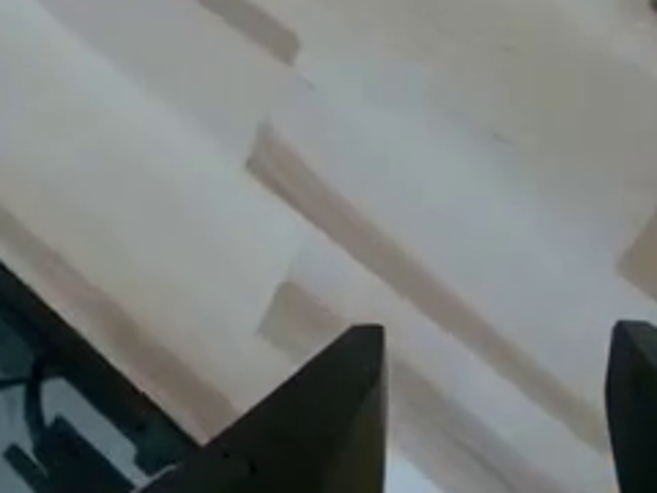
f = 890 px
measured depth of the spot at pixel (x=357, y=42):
0.226 metres
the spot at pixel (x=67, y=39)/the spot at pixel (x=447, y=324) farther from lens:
The spot at pixel (x=67, y=39)
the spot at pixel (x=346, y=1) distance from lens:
0.224 metres
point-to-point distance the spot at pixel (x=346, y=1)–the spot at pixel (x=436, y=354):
0.097 metres
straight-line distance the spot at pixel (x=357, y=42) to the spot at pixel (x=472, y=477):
0.124 metres
